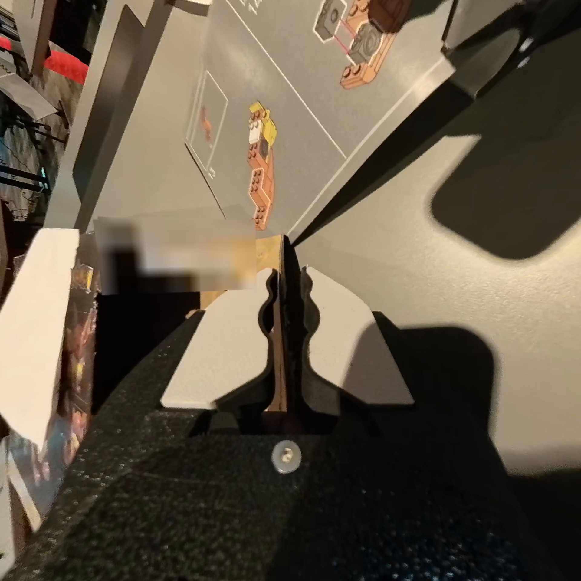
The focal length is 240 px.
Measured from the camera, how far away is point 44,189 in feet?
11.817

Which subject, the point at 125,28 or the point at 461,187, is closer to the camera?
the point at 461,187

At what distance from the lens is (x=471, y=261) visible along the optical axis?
105mm

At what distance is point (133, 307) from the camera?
20.0cm

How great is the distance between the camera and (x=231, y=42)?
13.7cm

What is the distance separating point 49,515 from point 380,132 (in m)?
0.143

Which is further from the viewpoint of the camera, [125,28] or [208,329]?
[125,28]

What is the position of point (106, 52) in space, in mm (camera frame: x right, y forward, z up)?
(-251, 333, 325)

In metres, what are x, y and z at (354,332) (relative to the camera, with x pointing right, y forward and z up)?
(0.022, 0.084, -0.015)

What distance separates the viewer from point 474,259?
10.5cm

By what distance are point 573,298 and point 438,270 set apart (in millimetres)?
44

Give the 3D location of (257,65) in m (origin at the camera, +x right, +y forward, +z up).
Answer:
(-0.018, 0.129, 0.119)

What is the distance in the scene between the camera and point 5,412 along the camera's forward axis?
0.174 metres

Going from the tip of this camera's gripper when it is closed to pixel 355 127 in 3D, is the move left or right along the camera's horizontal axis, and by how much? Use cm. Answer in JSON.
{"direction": "right", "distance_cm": 2.8}

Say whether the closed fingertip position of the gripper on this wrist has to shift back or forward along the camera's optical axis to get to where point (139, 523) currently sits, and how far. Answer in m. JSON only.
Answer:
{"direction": "back", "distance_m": 0.102}

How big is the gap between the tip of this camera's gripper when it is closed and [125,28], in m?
0.405

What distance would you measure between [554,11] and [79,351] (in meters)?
0.280

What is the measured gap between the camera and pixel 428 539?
0.039m

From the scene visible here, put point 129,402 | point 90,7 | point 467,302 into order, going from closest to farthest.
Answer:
point 129,402 → point 467,302 → point 90,7

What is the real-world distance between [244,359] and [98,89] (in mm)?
492

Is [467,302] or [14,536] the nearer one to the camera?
[467,302]

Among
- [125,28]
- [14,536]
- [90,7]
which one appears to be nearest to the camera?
[125,28]

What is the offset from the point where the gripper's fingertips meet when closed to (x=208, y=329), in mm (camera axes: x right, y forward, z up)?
(-28, -58, -24)

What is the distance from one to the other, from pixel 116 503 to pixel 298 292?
4.88 inches

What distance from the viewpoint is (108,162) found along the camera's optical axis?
32.7 cm

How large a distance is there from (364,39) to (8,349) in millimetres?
297

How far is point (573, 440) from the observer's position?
0.288ft
